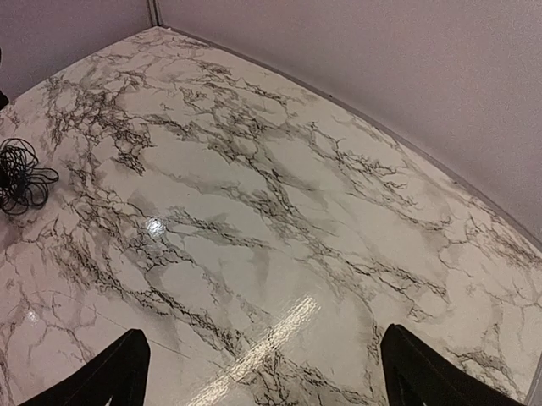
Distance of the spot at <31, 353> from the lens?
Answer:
About 0.22 metres
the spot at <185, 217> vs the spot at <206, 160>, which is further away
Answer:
The spot at <206, 160>
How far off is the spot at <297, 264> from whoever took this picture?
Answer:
About 0.30 metres
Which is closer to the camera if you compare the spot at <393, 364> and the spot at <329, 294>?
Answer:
The spot at <393, 364>
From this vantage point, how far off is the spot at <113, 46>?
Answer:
About 0.66 metres
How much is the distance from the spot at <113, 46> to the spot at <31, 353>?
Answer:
About 0.77 metres
